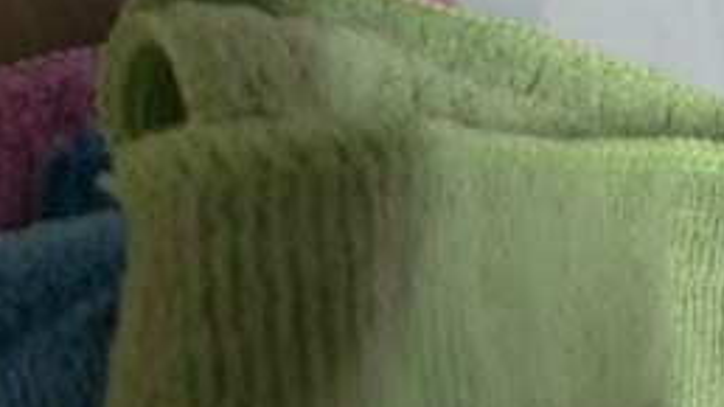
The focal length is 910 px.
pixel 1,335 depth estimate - 0.12 m
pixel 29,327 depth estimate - 0.12 m
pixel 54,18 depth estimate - 0.20 m
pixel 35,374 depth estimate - 0.11 m
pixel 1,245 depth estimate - 0.12 m
